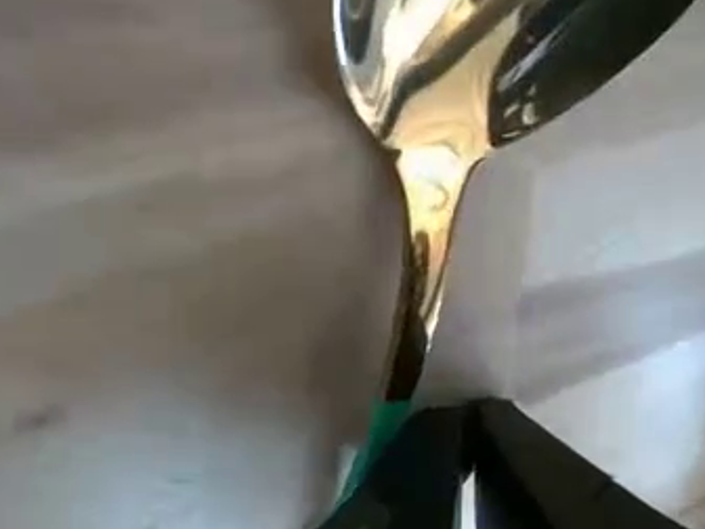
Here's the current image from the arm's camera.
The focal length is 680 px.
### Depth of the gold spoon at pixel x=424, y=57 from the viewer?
6.9 centimetres.

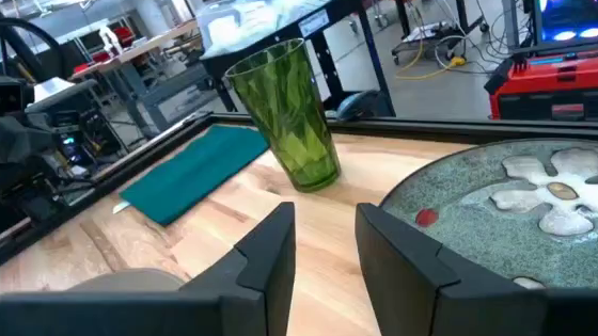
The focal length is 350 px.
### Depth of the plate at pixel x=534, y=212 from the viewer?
25.4 centimetres.

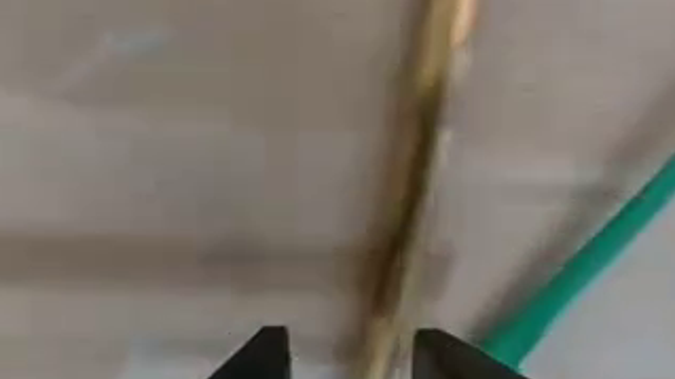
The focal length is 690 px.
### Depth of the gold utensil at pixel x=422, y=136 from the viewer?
12.2 centimetres.

